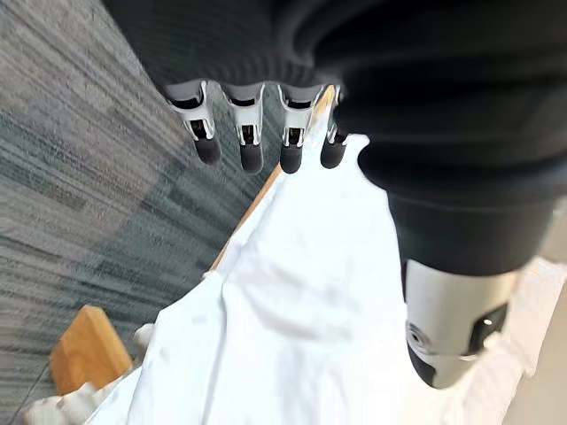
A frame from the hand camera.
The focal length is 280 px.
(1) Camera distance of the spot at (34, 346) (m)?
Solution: 0.552
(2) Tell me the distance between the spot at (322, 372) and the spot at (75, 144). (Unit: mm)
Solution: 554
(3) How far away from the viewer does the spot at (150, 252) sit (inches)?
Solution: 25.9
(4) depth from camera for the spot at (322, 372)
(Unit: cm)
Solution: 19.5
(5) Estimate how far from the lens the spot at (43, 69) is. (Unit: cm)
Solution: 42.7
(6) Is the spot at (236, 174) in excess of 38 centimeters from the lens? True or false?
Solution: True
